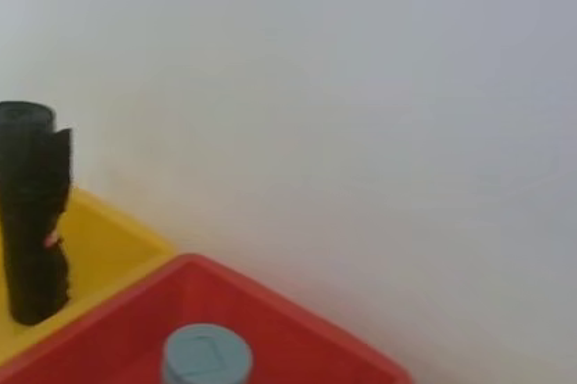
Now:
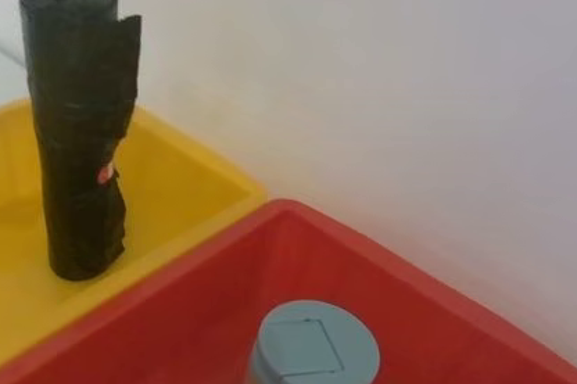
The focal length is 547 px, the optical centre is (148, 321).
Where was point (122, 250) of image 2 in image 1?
[67, 299]
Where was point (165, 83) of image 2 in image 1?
[99, 167]
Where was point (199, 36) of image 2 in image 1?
[122, 132]
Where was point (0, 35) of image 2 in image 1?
out of view
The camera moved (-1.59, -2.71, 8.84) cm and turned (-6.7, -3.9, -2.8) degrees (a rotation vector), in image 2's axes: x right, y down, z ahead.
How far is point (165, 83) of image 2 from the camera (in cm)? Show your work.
Match in image 1: (99, 167)
Lens distortion: small
With the camera's turn undone = (99, 167) rotated by (6.7, 3.9, 2.8) degrees = (145, 95)
Parallax in x = 145 - 165 = -20 px
Pixels from centre = 145 - 148 = -3 px
Depth = (focal length * move right - pixels from centre * move ahead) / parallax = (547 * (-1.59) - (-3) * 8.84) / (-20) = (-869.73 - (-26.52)) / (-20) = -843.21 / (-20) = 42.2 cm
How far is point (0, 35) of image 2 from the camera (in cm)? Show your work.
Match in image 1: out of view, so can't triangulate
Estimated depth: about 56.0 cm
